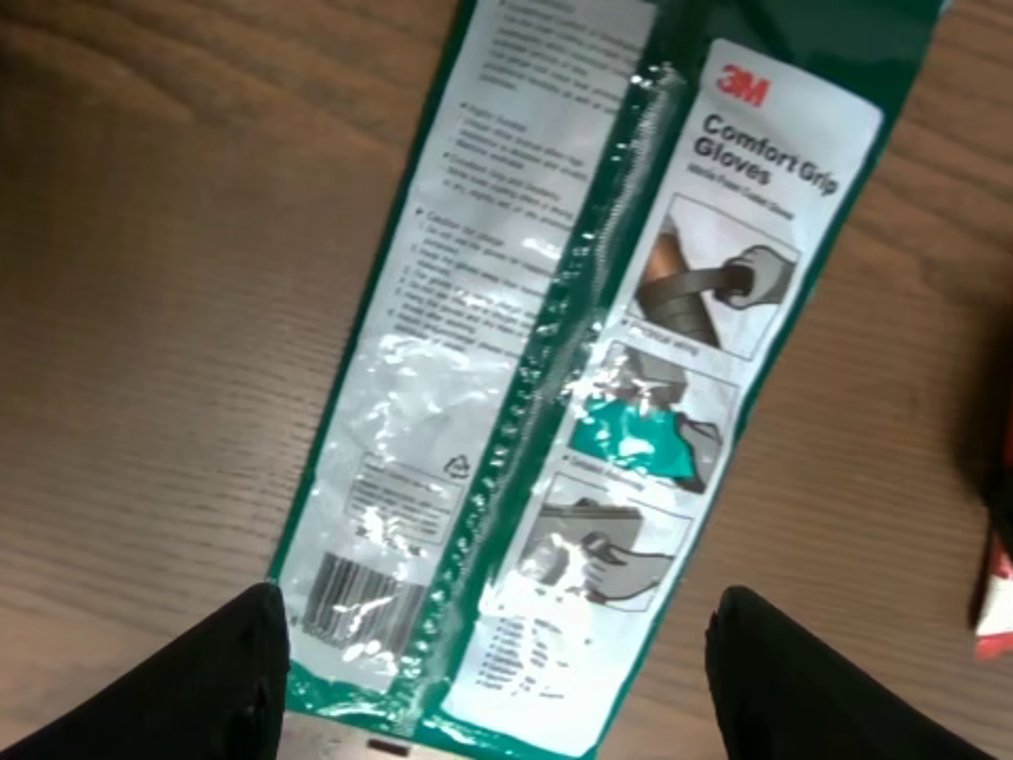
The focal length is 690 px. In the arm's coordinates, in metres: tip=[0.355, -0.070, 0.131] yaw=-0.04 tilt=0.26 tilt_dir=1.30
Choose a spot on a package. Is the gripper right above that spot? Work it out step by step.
Package: at (653, 134)
Where the gripper would land: (465, 405)
Gap right in the picture ≈ 0.056 m
Gap up in the picture ≈ 0.084 m
Picture right, in the arm's axes = (cos(yaw), sin(yaw)) = (cos(-0.04), sin(-0.04)) = (0.999, -0.040)
Picture up, in the arm's axes = (-sin(yaw), cos(yaw)) = (0.040, 0.999)
Move = gap right × picture right + gap up × picture up = 0.056 × (0.999, -0.040) + 0.084 × (0.040, 0.999) = (0.059, 0.082) m
New position = tip + move = (0.355, -0.070) + (0.059, 0.082) = (0.414, 0.012) m
Distance to move = √(0.059² + 0.082²) = 0.101 m
Lined up (within 0.02 m)? 0.101 ≥ 0.02, so no
